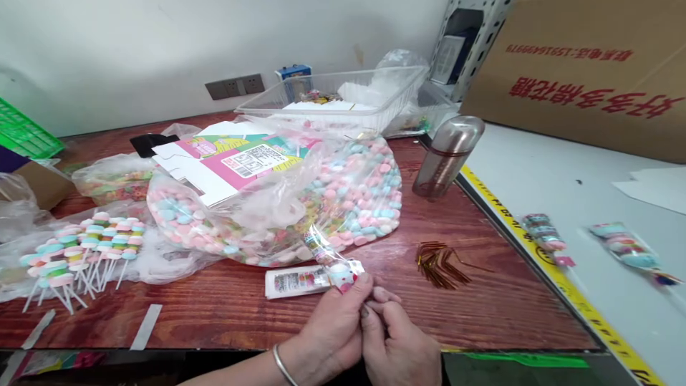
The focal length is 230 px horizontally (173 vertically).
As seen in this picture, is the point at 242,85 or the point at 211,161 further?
the point at 242,85

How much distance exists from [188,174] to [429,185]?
48.0 centimetres

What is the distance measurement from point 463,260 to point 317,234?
0.252m

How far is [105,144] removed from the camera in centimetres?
82.5

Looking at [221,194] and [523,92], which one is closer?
[221,194]

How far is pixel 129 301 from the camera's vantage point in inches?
12.43

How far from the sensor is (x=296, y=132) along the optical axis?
1.570 feet

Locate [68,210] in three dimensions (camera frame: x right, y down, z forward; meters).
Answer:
(-0.853, 0.066, 0.522)

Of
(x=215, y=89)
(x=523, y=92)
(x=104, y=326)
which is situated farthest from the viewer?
(x=215, y=89)

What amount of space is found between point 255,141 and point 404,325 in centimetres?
49.6

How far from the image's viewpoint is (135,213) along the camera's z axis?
421mm

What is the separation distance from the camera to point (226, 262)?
0.390 metres

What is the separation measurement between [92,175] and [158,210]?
1.085ft

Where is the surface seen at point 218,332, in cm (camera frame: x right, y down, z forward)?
(-19.0, 28.8, 29.2)

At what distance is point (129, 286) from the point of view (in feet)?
1.110

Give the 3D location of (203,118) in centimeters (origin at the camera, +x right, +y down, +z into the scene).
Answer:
(-66.5, -47.9, 99.7)

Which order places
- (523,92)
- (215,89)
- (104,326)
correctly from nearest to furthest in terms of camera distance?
1. (104,326)
2. (523,92)
3. (215,89)

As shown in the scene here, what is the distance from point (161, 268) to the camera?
0.344 m

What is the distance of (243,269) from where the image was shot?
1.243 ft

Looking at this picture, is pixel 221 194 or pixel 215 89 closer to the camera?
pixel 221 194

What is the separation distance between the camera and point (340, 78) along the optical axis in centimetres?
89.4

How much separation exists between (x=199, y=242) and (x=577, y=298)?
1.871ft

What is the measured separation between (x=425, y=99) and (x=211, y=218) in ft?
2.486
